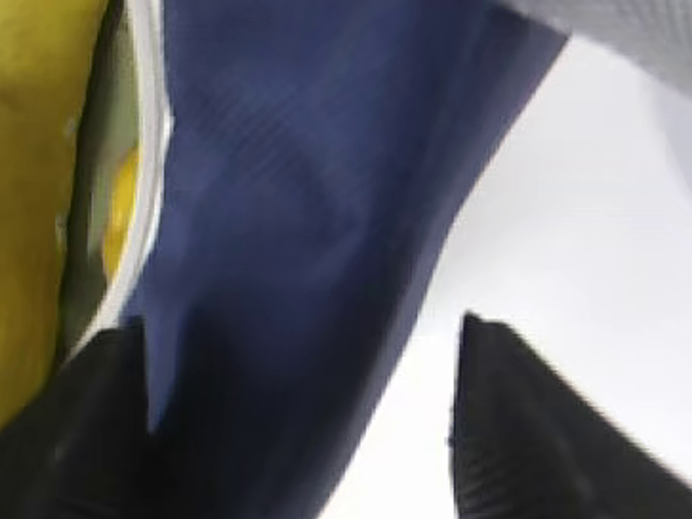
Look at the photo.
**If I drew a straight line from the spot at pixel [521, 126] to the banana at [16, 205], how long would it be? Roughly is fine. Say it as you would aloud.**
Fourteen centimetres

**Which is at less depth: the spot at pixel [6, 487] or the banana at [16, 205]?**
The spot at pixel [6, 487]

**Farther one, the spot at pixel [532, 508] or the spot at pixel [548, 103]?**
The spot at pixel [548, 103]

